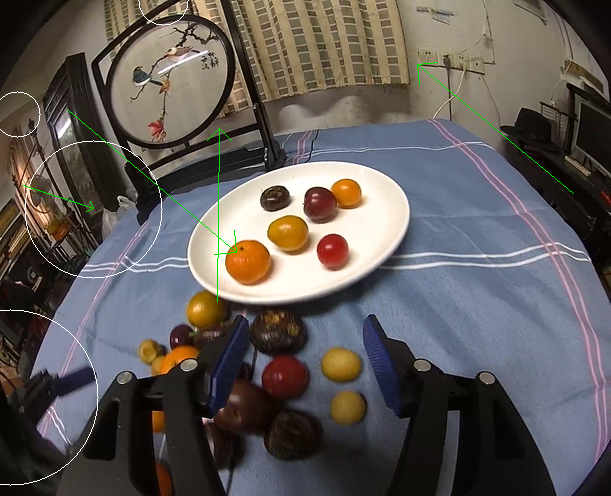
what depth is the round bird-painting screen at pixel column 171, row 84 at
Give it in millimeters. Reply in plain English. The camera sees the round bird-painting screen at pixel column 171, row 84 at a depth of 305 mm.
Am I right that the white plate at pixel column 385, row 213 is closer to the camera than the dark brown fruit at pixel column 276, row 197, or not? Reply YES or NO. YES
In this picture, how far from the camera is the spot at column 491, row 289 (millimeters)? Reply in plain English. The distance from the camera to the spot at column 491, row 289 is 163 mm.
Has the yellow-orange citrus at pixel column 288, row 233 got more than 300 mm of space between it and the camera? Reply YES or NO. NO
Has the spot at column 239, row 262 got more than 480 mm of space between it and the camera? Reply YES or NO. NO
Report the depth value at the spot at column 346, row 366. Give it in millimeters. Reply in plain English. The spot at column 346, row 366 sits 140 mm from the camera.
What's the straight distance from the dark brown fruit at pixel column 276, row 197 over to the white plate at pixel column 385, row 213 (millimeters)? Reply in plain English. The estimated distance from the white plate at pixel column 385, row 213 to the dark brown fruit at pixel column 276, row 197 is 146 mm.
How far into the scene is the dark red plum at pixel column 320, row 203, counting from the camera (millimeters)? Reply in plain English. Seen from the camera, the dark red plum at pixel column 320, row 203 lies at a depth of 258 mm.
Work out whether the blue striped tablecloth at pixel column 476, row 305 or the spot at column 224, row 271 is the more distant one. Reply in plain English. Out of the blue striped tablecloth at pixel column 476, row 305 and the spot at column 224, row 271, the one further from the camera is the spot at column 224, row 271.
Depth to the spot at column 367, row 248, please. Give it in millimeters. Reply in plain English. Relative to the camera, the spot at column 367, row 248 sits at a depth of 232 mm.
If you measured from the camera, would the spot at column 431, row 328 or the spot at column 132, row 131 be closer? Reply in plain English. Between the spot at column 431, row 328 and the spot at column 132, row 131, the lens is nearest to the spot at column 431, row 328.
